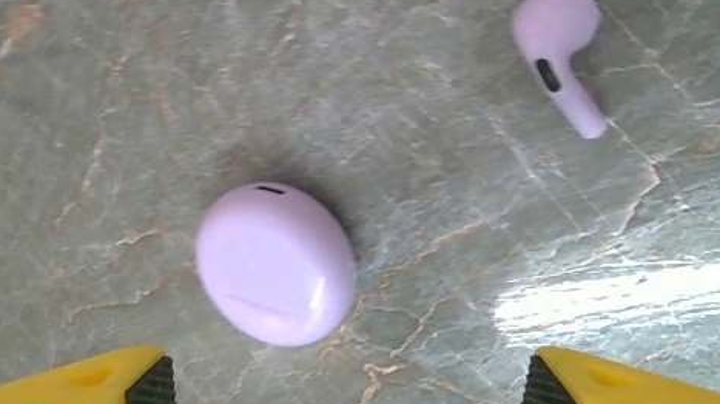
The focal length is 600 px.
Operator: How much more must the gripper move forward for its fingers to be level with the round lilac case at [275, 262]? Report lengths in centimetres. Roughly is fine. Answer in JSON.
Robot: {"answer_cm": 6}
